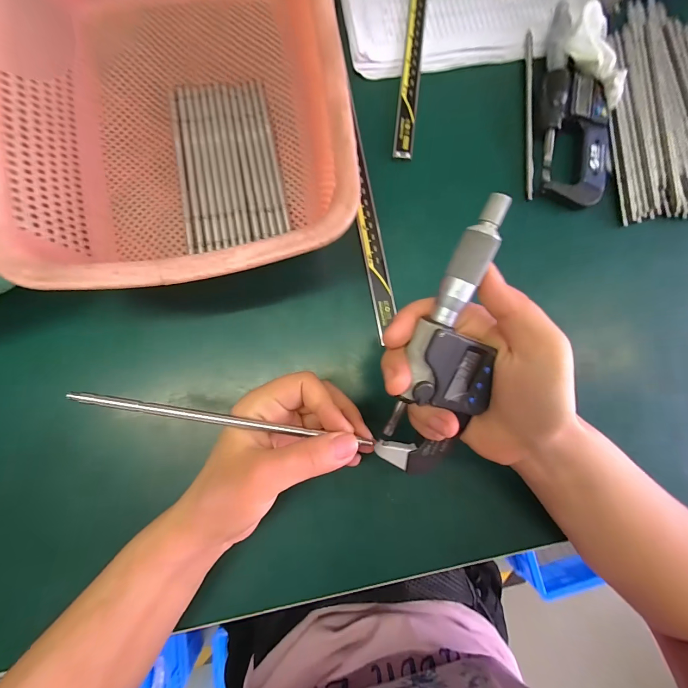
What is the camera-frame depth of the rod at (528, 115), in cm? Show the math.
Edge pixels: (527, 30), (530, 201)
Actual size parallel to the image plane ≈ 14.7 cm
Size in the image = √((530 − 527)² + (201 − 30)²) = 171 px
Focal length ≈ 330 px
Distance from the camera = focal length × actual size / size in the image = 330 × 14.7 / 171 = 28.4 cm
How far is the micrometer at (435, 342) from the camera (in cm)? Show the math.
Edge pixels: (506, 194), (414, 471)
Actual size parallel to the image plane ≈ 15.8 cm
Size in the image = √((506 − 414)² + (471 − 194)²) = 292 px
Distance from the camera = focal length × actual size / size in the image = 330 × 15.8 / 292 = 17.9 cm
